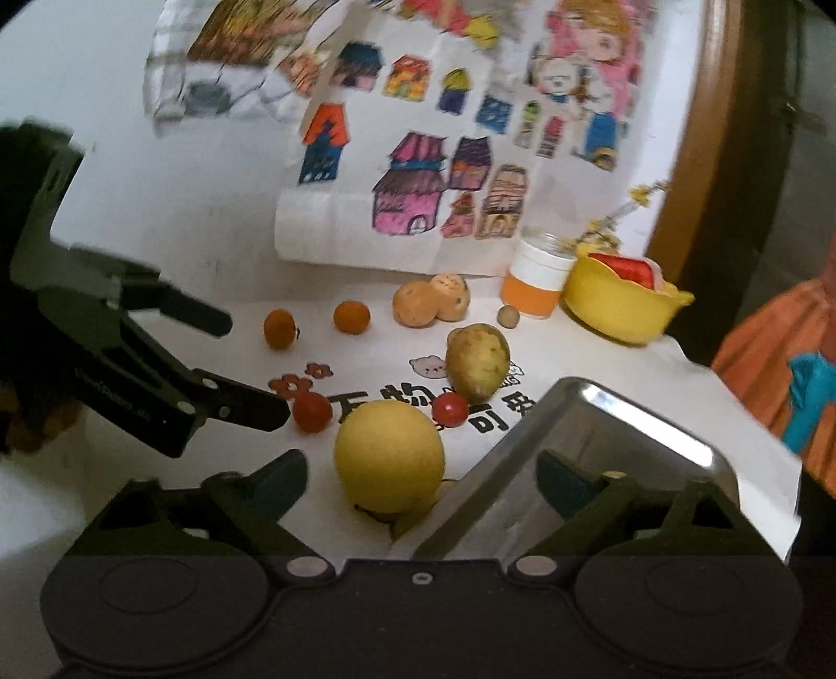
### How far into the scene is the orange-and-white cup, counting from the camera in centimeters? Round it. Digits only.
48

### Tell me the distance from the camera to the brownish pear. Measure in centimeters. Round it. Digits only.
29

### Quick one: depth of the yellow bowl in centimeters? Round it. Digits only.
47

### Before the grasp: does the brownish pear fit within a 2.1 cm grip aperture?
no

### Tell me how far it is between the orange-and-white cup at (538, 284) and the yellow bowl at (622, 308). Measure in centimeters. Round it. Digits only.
12

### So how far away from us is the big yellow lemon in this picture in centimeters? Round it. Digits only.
17

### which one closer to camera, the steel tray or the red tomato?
red tomato

